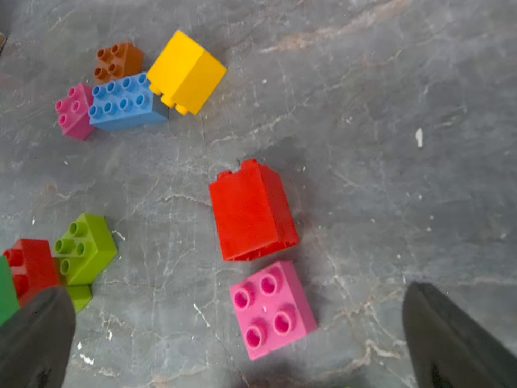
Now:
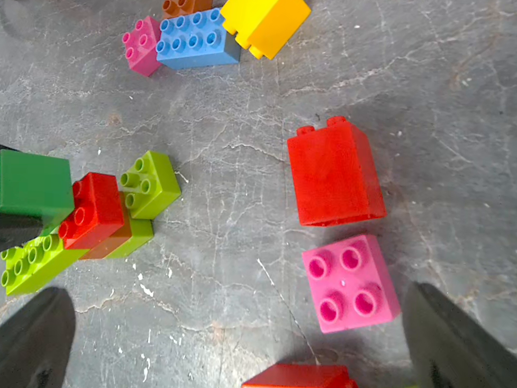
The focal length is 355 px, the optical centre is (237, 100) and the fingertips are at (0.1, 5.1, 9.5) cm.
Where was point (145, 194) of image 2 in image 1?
[80, 257]
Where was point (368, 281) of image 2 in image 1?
[284, 302]
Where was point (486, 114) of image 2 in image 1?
[365, 144]
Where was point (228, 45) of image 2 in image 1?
[156, 105]
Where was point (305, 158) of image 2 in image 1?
[225, 199]
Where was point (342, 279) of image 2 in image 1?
[263, 305]
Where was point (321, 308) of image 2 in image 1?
[247, 337]
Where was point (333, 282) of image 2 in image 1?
[256, 310]
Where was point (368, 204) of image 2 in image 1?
[279, 233]
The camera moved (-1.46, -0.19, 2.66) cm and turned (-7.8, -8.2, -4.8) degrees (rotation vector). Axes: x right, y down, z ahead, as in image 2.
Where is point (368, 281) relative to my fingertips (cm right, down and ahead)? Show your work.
Same point in image 1: (284, 302)
Lens distortion: small
Corrected for the turn = (284, 302) rotated by (7.8, 8.2, 4.8) degrees = (318, 251)
Shift in x = 318 - 368 = -50 px
Pixels from centre = 318 - 237 = 81 px
Depth = (focal length × move right - pixels from centre × move ahead) / shift = (355 × (-1.46) - 81 × 2.66) / (-50) = (-518.3 - 215.46) / (-50) = -733.76 / (-50) = 14.7 cm
Right of the camera ≈ 5.4 cm
Down from the camera ≈ 7.0 cm
Offset = (right, down, depth) - fingertips = (5.4, 7.0, 14.7) - (0.1, 5.1, 9.5) = (5.3, 1.9, 5.2) cm
Would the fingertips close on that exact spot? no
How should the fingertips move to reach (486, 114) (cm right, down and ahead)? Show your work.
Same point in image 1: (365, 144)
Lens distortion: small
Corrected for the turn = (365, 144) rotated by (7.8, 8.2, 4.8) degrees = (422, 110)
Shift in x = 422 - 486 = -64 px
Pixels from centre = 422 - 237 = 185 px
Depth = (focal length × move right - pixels from centre × move ahead) / shift = (355 × (-1.46) - 185 × 2.66) / (-64) = (-518.3 - 492.1) / (-64) = -1010.4 / (-64) = 15.8 cm
Right of the camera = (x - centre x) × depth / focal length = (486 - 237) × 15.8 / 355 = 11.1 cm
Down from the camera = (y - centre y) × depth / focal length = (114 - 100) × 15.8 / 355 = 0.6 cm
Offset = (right, down, depth) - fingertips = (11.1, 0.6, 15.8) - (0.1, 5.1, 9.5) = (11.0, -4.5, 6.3) cm
Would the fingertips close on that exact spot? no
